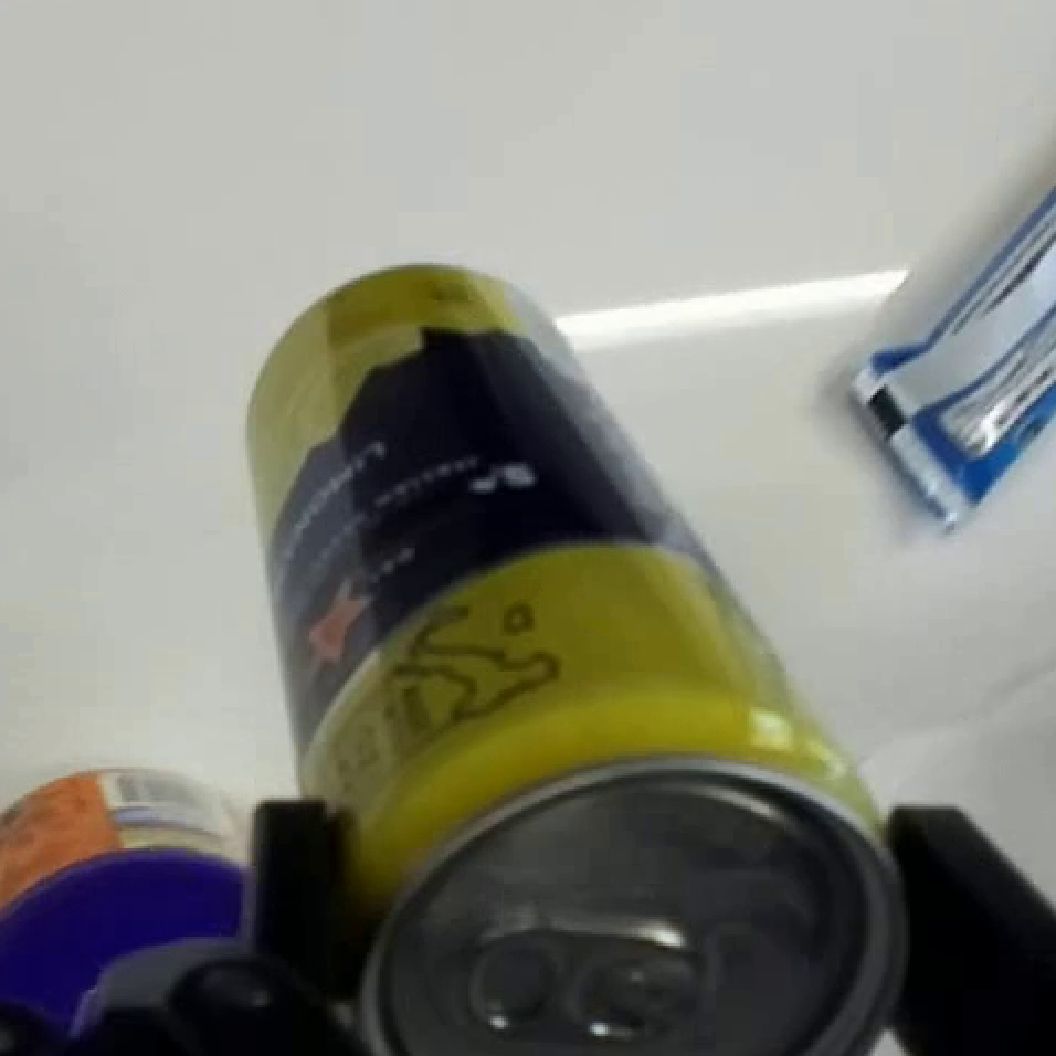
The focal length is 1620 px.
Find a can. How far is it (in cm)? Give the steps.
Location: (610, 864)
Edge pixels: (302, 779), (778, 660)
Size in pixels = sqrt((778 - 302)^2 + (779 - 660)^2) = 491 px
True size ≈ 4.9 cm
Distance = focal length * true size / size in pixels = 1620 * 4.9 / 491 = 16.2 cm
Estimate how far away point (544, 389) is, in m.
0.20
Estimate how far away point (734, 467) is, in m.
0.41
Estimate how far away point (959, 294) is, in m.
0.41
